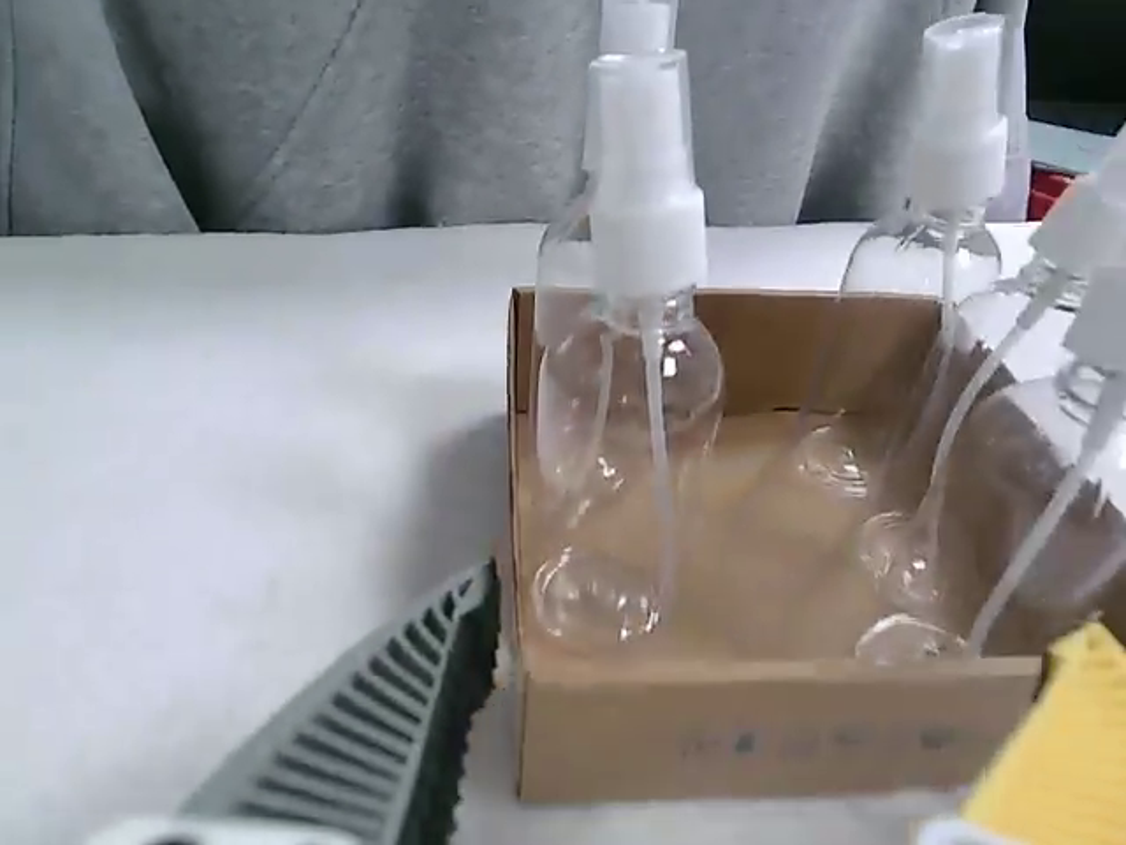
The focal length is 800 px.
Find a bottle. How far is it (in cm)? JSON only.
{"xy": [600, 571], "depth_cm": 22.4}
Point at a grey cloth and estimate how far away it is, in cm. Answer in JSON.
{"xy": [159, 115], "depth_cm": 33.9}
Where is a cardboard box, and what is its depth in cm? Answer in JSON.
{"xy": [748, 699], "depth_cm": 15.6}
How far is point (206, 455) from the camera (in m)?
0.24
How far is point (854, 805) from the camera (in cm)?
18.0
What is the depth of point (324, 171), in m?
0.35
